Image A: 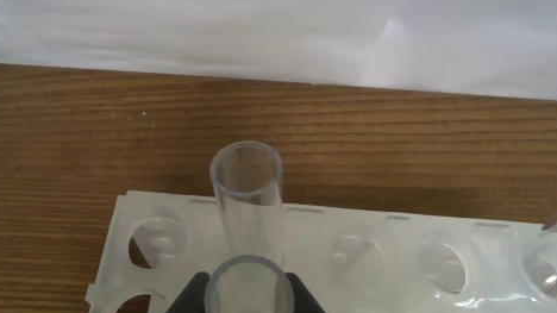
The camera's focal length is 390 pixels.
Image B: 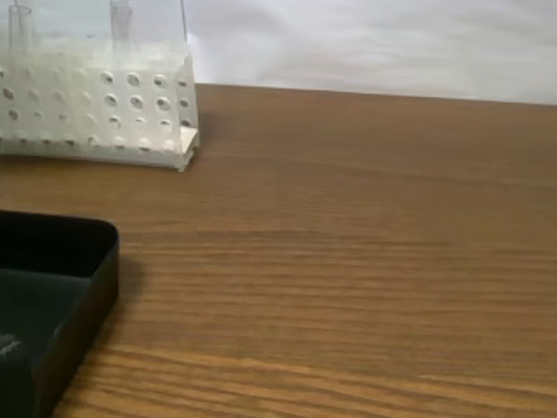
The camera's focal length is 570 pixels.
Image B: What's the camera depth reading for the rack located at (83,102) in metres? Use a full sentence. The distance from the camera to the rack located at (83,102) is 0.463 meters.
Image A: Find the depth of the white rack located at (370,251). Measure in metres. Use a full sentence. The camera depth at the white rack located at (370,251) is 0.122 meters.
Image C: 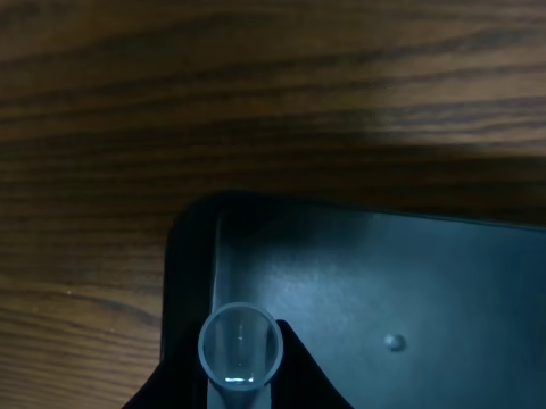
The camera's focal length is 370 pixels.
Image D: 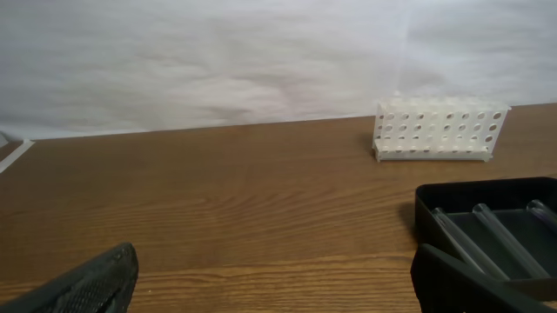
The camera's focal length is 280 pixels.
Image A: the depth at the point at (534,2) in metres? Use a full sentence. The camera's distance to the point at (534,2) comes out to 0.236 meters.
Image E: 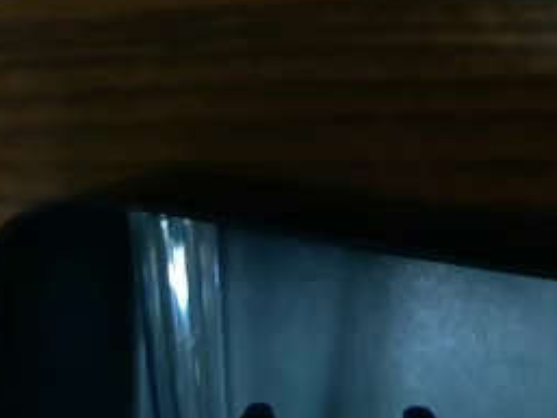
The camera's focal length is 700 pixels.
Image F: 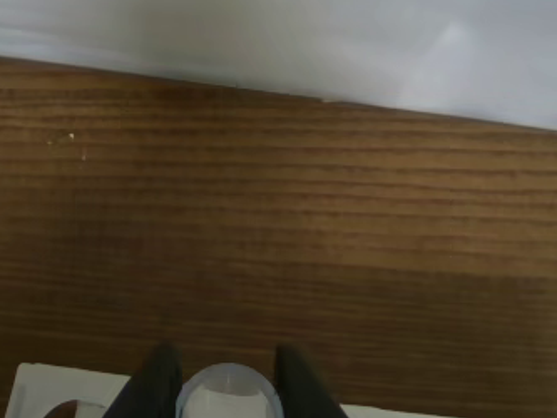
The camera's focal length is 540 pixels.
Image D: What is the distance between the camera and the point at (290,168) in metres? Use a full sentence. The point at (290,168) sits 0.473 meters from the camera.
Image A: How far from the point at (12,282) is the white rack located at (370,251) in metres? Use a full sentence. The straight-line distance between the white rack located at (370,251) and the point at (12,282) is 0.183 meters.
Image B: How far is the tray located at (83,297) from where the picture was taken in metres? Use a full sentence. The camera's distance to the tray located at (83,297) comes out to 0.297 meters.
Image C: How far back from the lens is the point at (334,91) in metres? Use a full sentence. Seen from the camera, the point at (334,91) lies at a depth of 0.147 meters.
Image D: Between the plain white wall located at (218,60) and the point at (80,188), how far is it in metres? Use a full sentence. A straight line from the point at (80,188) to the plain white wall located at (218,60) would be 0.338 meters long.
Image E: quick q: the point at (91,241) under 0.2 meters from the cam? yes
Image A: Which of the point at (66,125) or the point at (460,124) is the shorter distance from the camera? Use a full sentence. Between the point at (66,125) and the point at (460,124), the one more in the foreground is the point at (66,125).
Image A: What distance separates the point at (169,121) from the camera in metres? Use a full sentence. Relative to the camera, the point at (169,121) sits at a depth of 0.255 meters.
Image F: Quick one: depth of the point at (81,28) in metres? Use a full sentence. Relative to the camera, the point at (81,28) sits at a depth of 0.228 meters.
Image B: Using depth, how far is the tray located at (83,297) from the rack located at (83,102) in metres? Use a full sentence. The distance separating the tray located at (83,297) and the rack located at (83,102) is roughly 0.219 meters.
